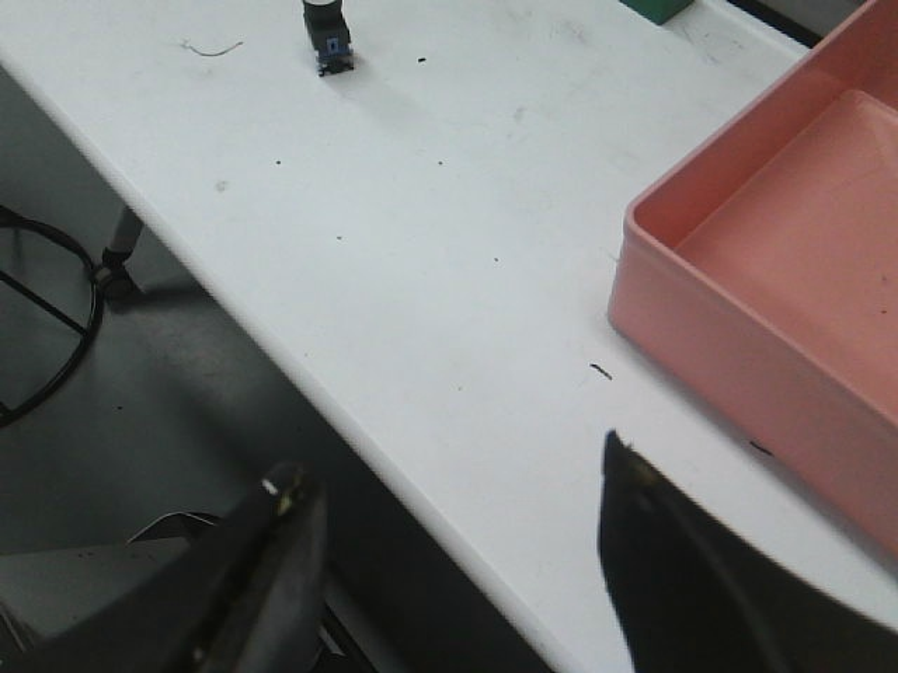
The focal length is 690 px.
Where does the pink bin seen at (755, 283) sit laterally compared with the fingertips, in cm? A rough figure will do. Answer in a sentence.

In the left-right direction, the pink bin seen at (755, 283) is displaced from the claw by 19cm right.

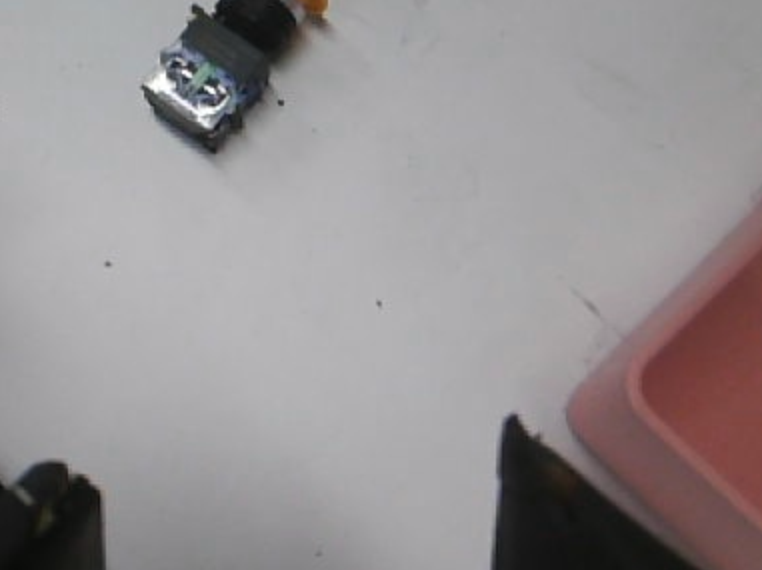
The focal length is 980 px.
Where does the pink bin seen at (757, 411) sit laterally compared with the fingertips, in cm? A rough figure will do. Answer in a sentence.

In the left-right direction, the pink bin seen at (757, 411) is displaced from the claw by 17cm right.

